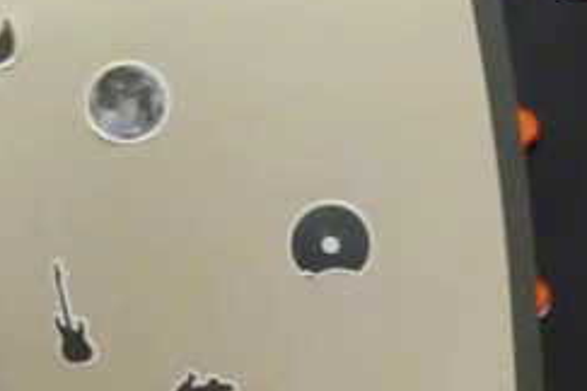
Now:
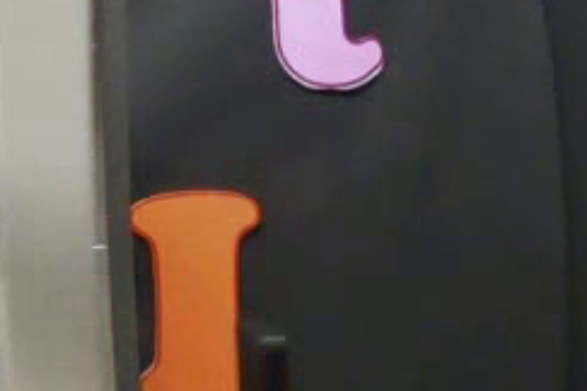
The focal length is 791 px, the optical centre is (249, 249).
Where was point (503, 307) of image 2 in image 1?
out of view
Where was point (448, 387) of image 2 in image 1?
out of view
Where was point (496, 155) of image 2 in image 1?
out of view
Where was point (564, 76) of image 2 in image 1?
out of view
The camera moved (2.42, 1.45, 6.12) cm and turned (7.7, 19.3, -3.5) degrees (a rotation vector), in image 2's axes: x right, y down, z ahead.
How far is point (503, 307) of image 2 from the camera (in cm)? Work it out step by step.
In image 1: out of view, so can't triangulate
Depth by eye ≈ 97.3 cm
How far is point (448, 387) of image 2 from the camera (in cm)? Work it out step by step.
In image 1: out of view, so can't triangulate
Depth by eye ≈ 95.5 cm
